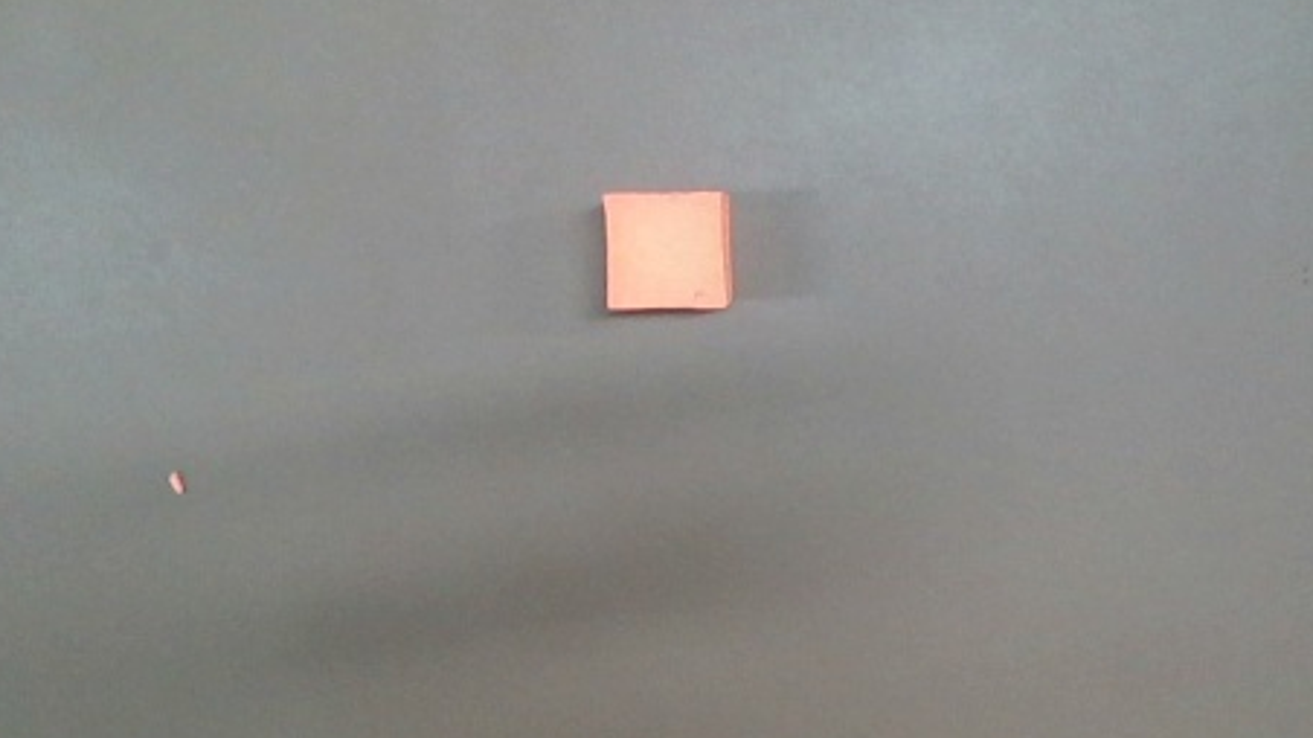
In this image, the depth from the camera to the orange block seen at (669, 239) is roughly 23 inches.
